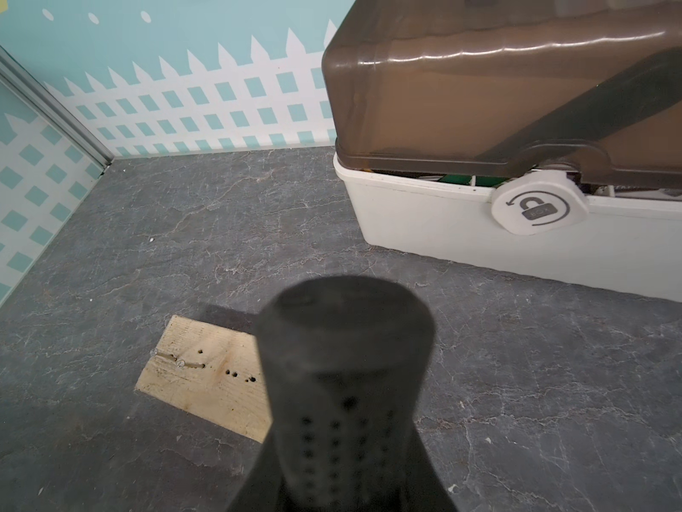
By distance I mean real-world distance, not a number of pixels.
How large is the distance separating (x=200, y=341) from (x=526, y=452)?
0.324 m

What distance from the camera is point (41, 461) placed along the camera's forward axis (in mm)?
330

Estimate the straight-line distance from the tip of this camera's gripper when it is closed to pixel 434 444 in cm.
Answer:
21.1

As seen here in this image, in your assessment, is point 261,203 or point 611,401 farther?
point 261,203

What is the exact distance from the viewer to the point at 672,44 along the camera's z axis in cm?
13.4

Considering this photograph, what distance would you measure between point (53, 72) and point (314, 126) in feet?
1.690

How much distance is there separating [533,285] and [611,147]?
16.7 cm

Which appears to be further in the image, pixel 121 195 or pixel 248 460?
pixel 121 195

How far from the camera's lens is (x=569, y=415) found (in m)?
0.250

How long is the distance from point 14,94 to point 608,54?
2.918 feet

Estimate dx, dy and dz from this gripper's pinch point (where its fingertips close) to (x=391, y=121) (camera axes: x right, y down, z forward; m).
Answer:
(0.034, -0.141, 0.113)

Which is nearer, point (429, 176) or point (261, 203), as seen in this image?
point (429, 176)

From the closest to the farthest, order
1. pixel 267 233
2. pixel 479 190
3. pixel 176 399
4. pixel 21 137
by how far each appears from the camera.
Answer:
pixel 479 190 < pixel 176 399 < pixel 267 233 < pixel 21 137

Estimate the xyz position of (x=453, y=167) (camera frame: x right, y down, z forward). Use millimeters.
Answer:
(84, -62, 216)

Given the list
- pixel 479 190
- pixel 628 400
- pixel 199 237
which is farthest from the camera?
pixel 199 237

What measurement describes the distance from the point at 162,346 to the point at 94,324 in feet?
0.592

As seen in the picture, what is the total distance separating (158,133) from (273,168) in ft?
1.025

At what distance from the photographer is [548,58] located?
0.151 metres

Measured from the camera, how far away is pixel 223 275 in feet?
1.328

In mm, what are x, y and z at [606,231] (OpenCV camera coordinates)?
(197, -17, 217)

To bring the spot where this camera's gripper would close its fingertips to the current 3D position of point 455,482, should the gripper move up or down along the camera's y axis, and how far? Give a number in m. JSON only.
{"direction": "down", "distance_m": 0.127}

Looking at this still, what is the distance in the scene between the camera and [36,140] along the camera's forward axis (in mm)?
568

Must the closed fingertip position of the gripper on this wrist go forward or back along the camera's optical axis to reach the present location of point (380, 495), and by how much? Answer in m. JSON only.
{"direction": "back", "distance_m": 0.039}

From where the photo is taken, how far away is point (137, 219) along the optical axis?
1.680 ft

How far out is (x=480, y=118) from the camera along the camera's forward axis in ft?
0.606

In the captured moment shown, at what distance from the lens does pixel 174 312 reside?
39.3 centimetres

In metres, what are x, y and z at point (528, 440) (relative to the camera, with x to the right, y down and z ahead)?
(0.157, 0.143, 0.248)
